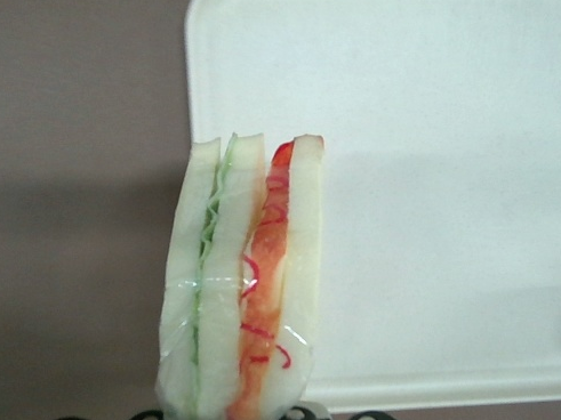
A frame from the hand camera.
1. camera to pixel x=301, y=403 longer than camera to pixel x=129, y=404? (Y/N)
N
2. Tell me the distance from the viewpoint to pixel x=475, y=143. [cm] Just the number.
26.9
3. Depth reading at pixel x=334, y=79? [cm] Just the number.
26.2
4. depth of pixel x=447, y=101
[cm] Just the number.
26.5
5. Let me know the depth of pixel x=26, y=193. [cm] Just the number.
27.0
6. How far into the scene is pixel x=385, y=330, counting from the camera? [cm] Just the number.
28.7
